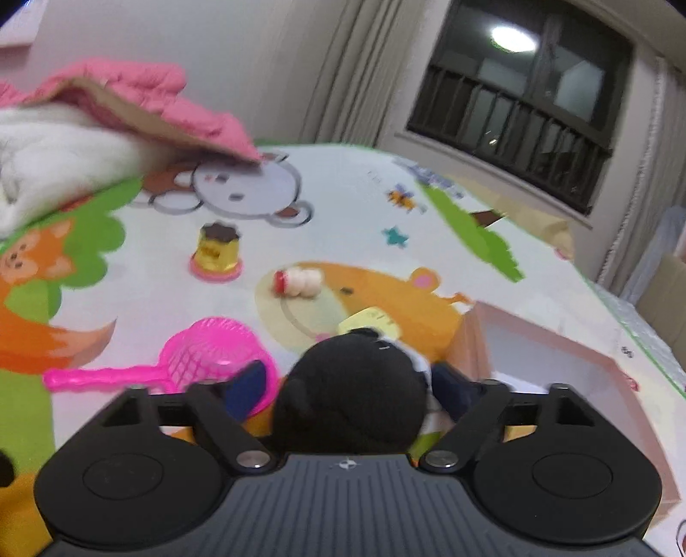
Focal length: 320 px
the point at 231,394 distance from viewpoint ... 90 millimeters
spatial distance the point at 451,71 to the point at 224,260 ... 2052 millimeters
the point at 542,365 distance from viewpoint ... 276 millimeters
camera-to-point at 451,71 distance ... 1611 millimeters
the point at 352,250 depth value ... 426 millimeters
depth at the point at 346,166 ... 554 millimeters
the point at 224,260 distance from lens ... 283 millimeters
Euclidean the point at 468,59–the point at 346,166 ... 1797 millimeters
